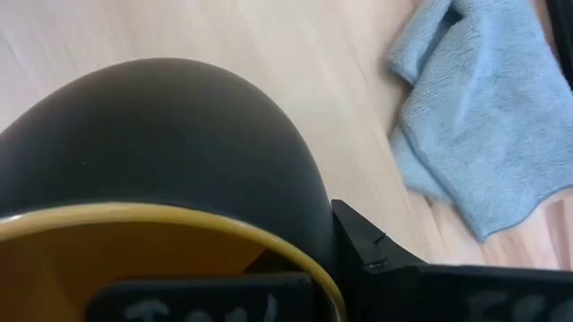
Operator: Please tell me whether pixel column 142, row 104 or the blue-grey cloth at pixel column 484, row 116 is farther from the camera.
Robot: The blue-grey cloth at pixel column 484, row 116 is the farther one.
Operator: Looking at this photo, is pixel column 399, row 230 farther from the camera than pixel column 294, row 260? Write 1 for yes and 0 for no.
Robot: 1
Operator: what depth is pixel column 85, row 21 at
Robot: It's about 7.4in away.
Operator: which is nearer, pixel column 439, row 207 or pixel column 306, row 81
Robot: The nearer one is pixel column 306, row 81.
Operator: Does pixel column 329, row 270 lie beyond 2in of the camera? Write 1 for yes and 0 for no.
Robot: 1
